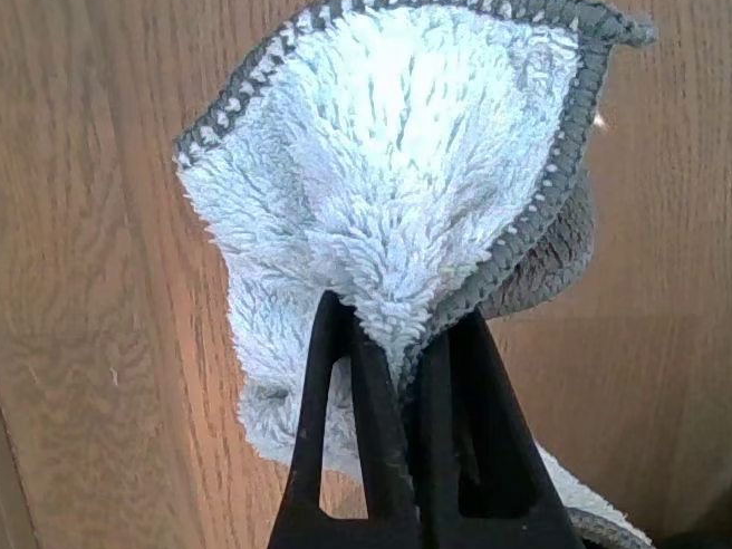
Input: So how far away from us is the point at column 3, row 287 in this picture?
Output: around 47.4 centimeters
Input: So how far away from us is the point at column 55, row 47 in this picture?
Output: around 43.0 centimeters
Input: So how far away from us is the point at column 95, row 528 in this picture?
Output: around 54.7 centimeters
Input: So how far away from us is the point at column 718, row 128 in this picture?
Output: around 47.2 centimeters
Input: So how far away from us is the point at column 106, row 337 in this picture?
Output: around 49.4 centimeters
Input: So how far away from us is the point at column 703, row 219 in this picture?
Output: around 49.2 centimeters
Input: Depth estimate for the point at column 87, row 40, please.
Output: around 43.0 centimeters
